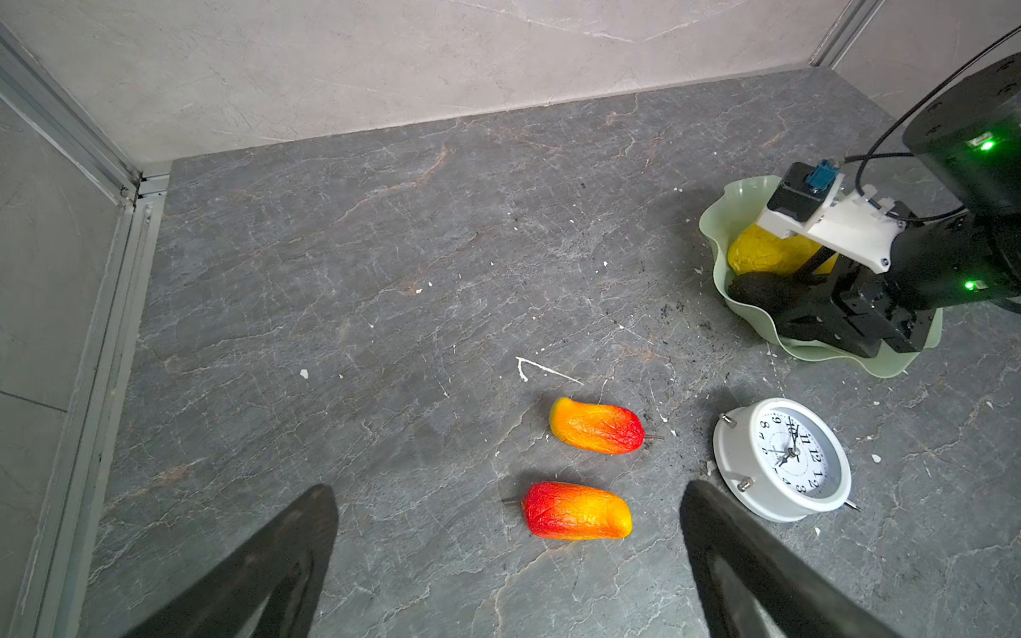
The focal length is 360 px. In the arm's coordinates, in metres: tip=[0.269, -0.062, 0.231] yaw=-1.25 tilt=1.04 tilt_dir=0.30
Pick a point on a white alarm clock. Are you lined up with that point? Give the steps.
White alarm clock: pixel (781, 459)
Spot straight below the gripper: (498, 541)
Offset right in the picture ≈ 0.226 m
Offset up in the picture ≈ 0.048 m
Picture right, in the arm's axes = (cos(yaw), sin(yaw)) = (cos(-1.25), sin(-1.25)) = (0.315, -0.949)
Picture up, in the arm's axes = (-sin(yaw), cos(yaw)) = (0.949, 0.315)
Move = offset right * picture right + offset up * picture up = 0.226 * (0.315, -0.949) + 0.048 * (0.949, 0.315) = (0.117, -0.199) m
New position = tip + move = (0.269, -0.062) + (0.117, -0.199) = (0.386, -0.261) m
Length of the move = sqrt(0.117^2 + (-0.199)^2) = 0.231 m
Lined up (within 0.02 m)? 0.231 >= 0.02, so no
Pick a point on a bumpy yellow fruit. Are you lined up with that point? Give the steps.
Bumpy yellow fruit: pixel (760, 253)
Spot straight below the gripper: (498, 541)
Offset right in the picture ≈ 0.277 m
Offset up in the picture ≈ 0.241 m
Picture right, in the arm's axes = (cos(yaw), sin(yaw)) = (cos(-1.25), sin(-1.25)) = (0.315, -0.949)
Picture up, in the arm's axes = (-sin(yaw), cos(yaw)) = (0.949, 0.315)
Move = offset right * picture right + offset up * picture up = 0.277 * (0.315, -0.949) + 0.241 * (0.949, 0.315) = (0.316, -0.187) m
New position = tip + move = (0.269, -0.062) + (0.316, -0.187) = (0.585, -0.249) m
Length of the move = sqrt(0.316^2 + (-0.187)^2) = 0.367 m
Lined up (within 0.02 m)? 0.367 >= 0.02, so no
